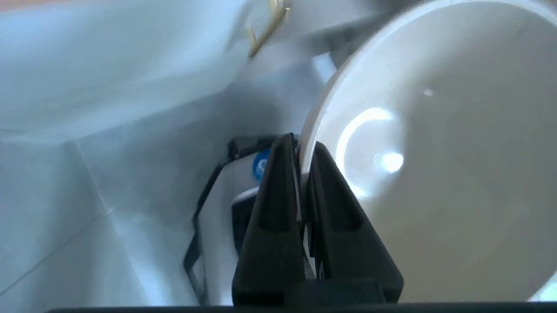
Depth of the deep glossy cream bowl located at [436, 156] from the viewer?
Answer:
Somewhere near 16.5 cm.
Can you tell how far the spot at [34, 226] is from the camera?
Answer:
48.4 cm.
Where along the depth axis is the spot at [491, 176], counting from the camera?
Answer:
It's roughly 15.5 cm from the lens.
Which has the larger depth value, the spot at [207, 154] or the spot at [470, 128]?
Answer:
The spot at [207, 154] is the more distant one.
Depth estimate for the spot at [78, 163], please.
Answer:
The spot at [78, 163] sits about 74.7 cm away.
